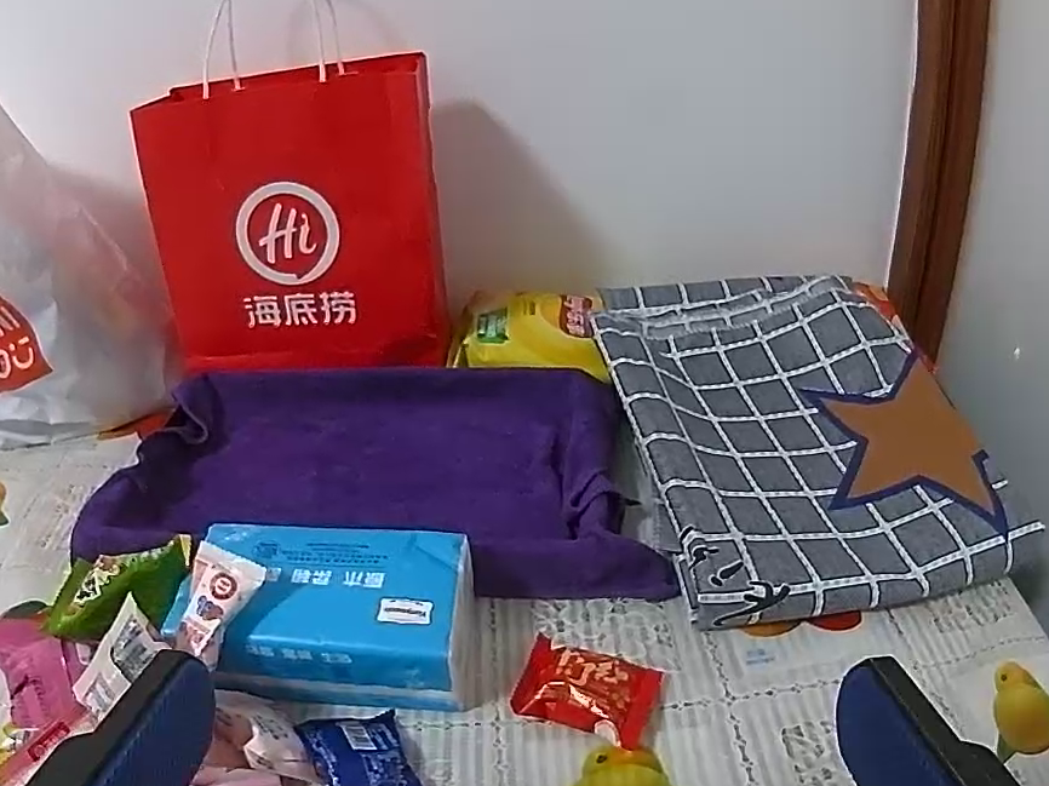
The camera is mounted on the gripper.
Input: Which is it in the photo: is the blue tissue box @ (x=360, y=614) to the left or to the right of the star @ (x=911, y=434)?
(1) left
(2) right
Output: 1
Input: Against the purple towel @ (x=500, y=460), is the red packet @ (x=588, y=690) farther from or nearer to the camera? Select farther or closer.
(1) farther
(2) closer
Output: 2
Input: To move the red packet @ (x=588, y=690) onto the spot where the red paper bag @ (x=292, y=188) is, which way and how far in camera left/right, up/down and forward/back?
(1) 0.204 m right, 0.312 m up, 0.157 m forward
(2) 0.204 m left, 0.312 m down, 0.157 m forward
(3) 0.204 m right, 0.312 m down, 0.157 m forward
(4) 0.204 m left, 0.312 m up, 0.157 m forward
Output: 4
